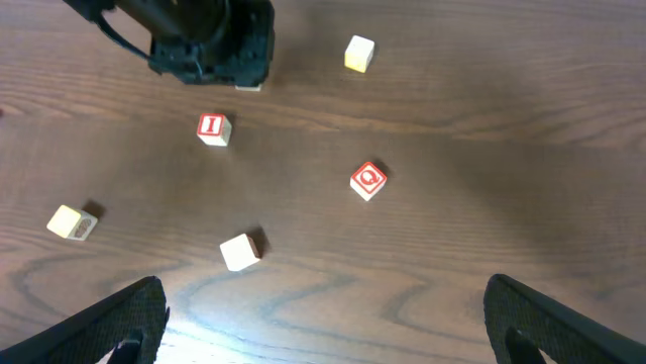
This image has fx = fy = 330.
**Sideways distance, fingertips to the block at column 368, row 178? Round it.**
2 in right

**How far away along the pointing direction is the block at column 368, row 178 from the gripper fingertips? Round it.**
around 11 in

